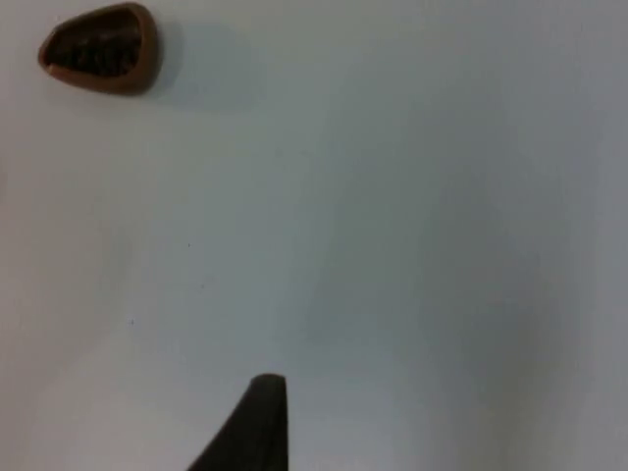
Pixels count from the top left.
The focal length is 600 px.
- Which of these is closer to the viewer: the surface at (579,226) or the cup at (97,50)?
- The surface at (579,226)
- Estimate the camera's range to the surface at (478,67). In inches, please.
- 17 in
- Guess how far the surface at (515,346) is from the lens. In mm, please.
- 389 mm
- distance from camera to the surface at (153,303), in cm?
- 42 cm
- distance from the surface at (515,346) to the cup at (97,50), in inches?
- 15 in
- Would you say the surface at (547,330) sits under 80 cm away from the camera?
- Yes
